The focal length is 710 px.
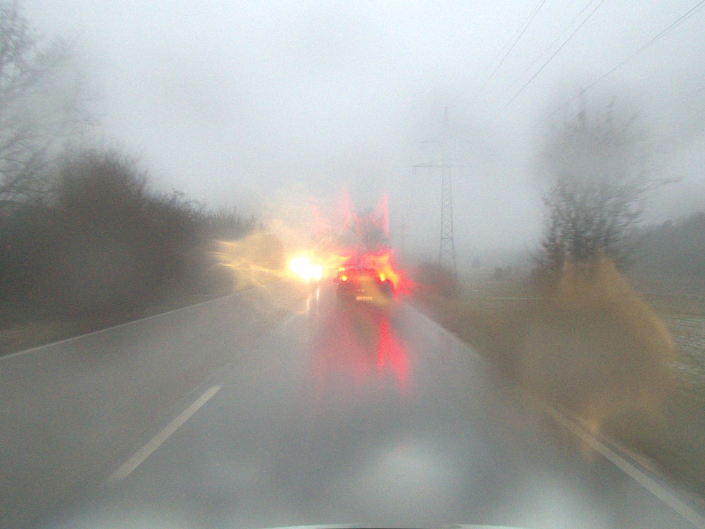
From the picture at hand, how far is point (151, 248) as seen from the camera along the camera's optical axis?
38.4 meters

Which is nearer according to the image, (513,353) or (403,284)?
(513,353)

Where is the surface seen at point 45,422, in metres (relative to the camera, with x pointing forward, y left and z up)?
(6.71, 2.86, -1.41)

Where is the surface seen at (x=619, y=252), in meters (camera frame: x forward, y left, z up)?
(18.20, -6.88, 0.30)

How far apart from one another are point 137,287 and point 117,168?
598 cm

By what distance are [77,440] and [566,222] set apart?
1730 centimetres

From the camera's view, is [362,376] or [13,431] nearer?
[13,431]

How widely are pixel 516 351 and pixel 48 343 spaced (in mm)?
8577

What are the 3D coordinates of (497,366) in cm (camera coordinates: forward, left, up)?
(1078, -221, -149)

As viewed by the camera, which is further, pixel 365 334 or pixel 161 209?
pixel 161 209

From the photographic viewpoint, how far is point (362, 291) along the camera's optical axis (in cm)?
2073

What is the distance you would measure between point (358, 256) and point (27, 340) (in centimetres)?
964

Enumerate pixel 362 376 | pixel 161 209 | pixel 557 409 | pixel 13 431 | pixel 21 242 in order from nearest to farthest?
pixel 13 431 → pixel 557 409 → pixel 362 376 → pixel 21 242 → pixel 161 209

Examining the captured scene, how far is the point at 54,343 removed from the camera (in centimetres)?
1364

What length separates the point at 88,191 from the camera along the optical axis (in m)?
30.8

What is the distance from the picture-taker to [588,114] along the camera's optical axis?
63.8 ft

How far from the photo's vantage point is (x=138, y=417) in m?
7.09

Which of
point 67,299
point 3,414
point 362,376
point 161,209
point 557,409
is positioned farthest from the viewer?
point 161,209

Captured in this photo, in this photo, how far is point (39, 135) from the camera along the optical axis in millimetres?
26491

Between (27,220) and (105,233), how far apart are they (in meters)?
9.16

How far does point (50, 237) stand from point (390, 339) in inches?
516

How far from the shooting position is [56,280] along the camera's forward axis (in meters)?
24.8

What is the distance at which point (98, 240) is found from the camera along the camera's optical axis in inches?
1225
